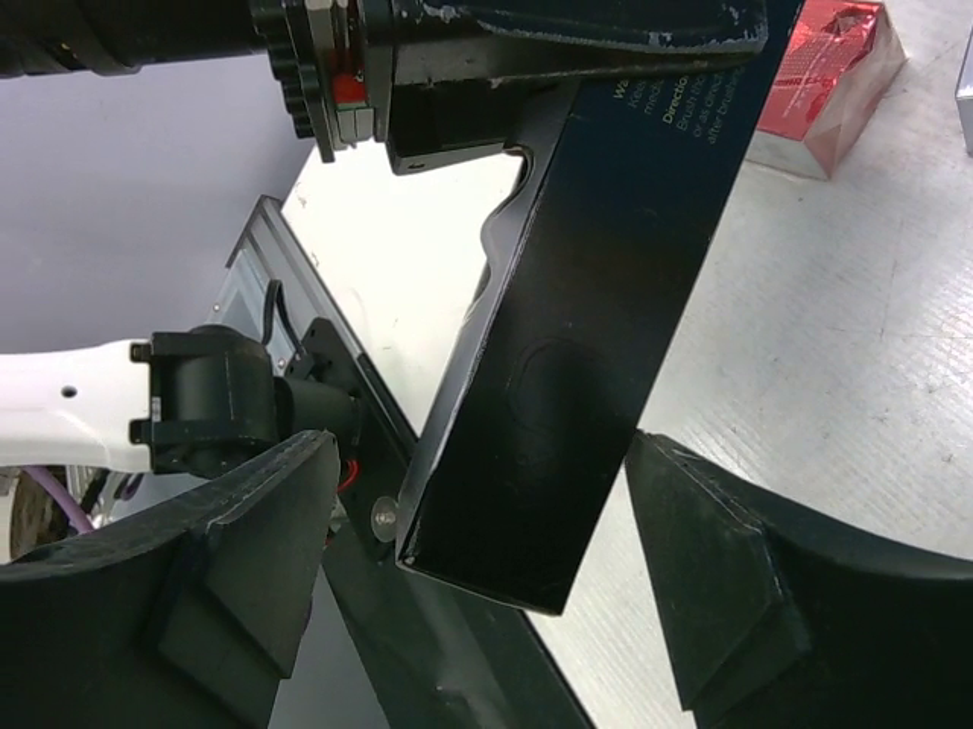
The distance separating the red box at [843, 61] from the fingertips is 0.199 meters.
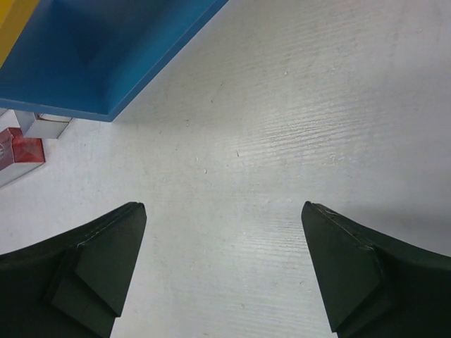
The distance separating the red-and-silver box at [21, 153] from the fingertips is 0.373 meters.
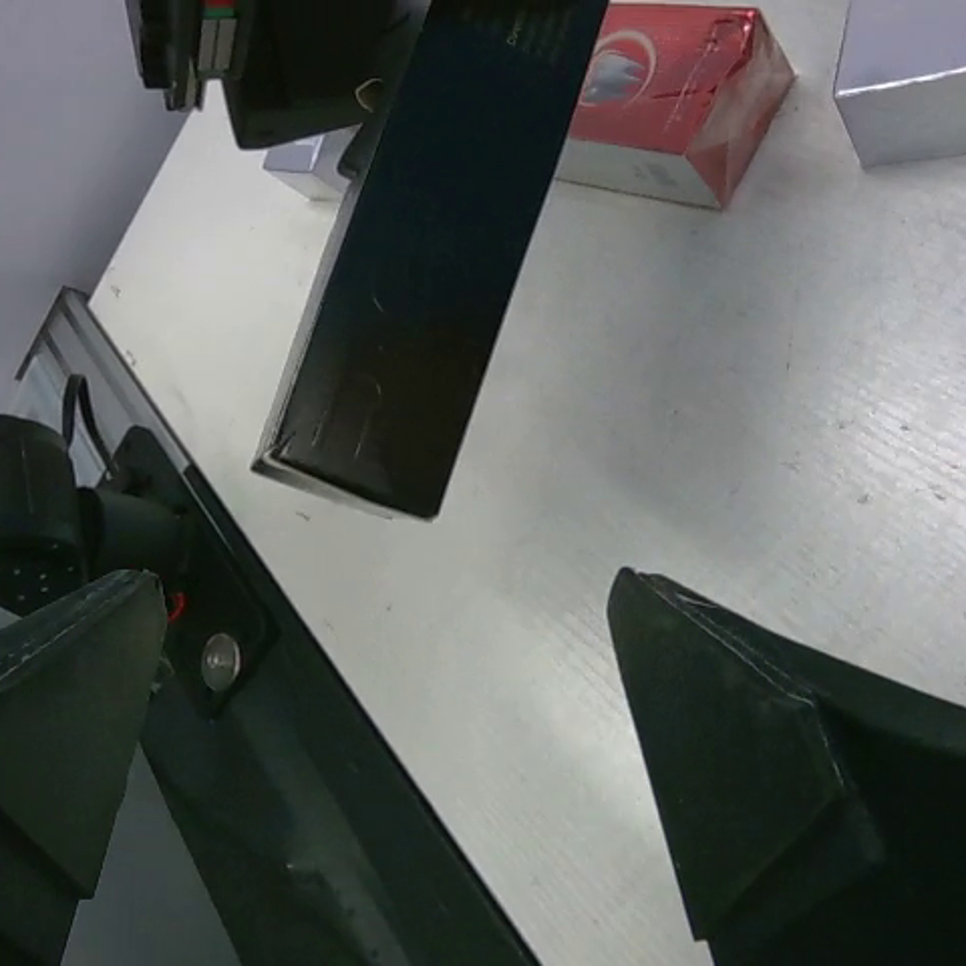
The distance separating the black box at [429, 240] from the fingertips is 0.078 meters.
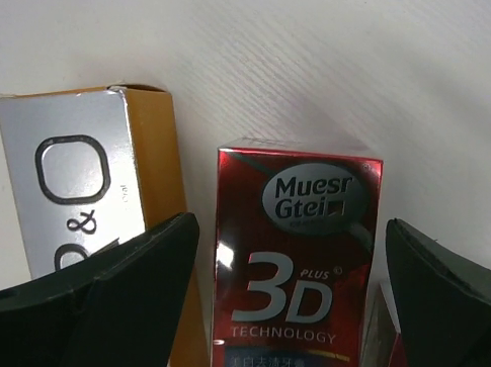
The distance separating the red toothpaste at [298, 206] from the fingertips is 0.014 meters.
